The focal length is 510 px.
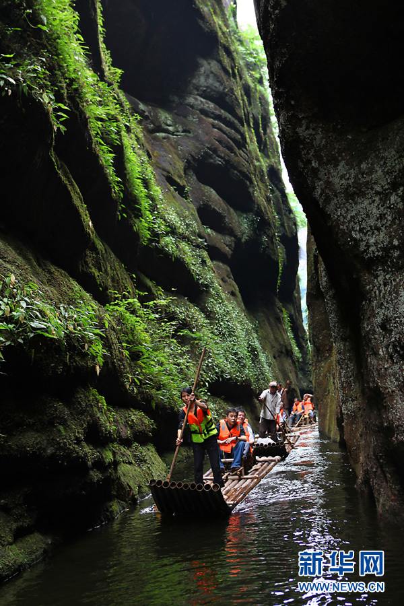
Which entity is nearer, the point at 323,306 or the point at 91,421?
the point at 91,421

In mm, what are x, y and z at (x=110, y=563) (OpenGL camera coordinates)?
(-999, -2850, -5613)

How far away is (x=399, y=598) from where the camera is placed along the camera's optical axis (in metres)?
4.08

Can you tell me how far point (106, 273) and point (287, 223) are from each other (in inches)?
1035

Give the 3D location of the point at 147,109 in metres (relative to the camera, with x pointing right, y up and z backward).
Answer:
(-2.55, 8.98, -23.78)

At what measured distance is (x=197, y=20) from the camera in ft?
82.9

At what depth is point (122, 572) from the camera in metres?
5.27

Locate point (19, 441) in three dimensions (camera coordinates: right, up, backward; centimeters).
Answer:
(-214, -162, -602)

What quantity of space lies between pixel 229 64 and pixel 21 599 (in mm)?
28667

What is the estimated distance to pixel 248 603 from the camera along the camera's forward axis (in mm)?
4227

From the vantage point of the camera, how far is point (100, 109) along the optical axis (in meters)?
12.4

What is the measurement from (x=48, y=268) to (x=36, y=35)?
4.33 metres

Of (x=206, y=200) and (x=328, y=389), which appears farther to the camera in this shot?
(x=206, y=200)

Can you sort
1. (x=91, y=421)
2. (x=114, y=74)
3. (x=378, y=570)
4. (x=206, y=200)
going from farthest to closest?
(x=206, y=200)
(x=114, y=74)
(x=91, y=421)
(x=378, y=570)

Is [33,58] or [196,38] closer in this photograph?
[33,58]

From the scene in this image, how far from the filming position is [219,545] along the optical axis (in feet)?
19.8

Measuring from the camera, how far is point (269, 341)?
28.1 meters

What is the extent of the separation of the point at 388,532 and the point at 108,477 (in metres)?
4.02

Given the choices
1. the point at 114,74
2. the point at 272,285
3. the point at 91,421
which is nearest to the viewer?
the point at 91,421

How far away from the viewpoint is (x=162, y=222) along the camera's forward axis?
17734 mm

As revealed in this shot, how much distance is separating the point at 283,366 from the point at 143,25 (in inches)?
738

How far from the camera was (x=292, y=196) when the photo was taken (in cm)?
4947

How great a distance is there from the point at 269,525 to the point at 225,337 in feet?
43.8
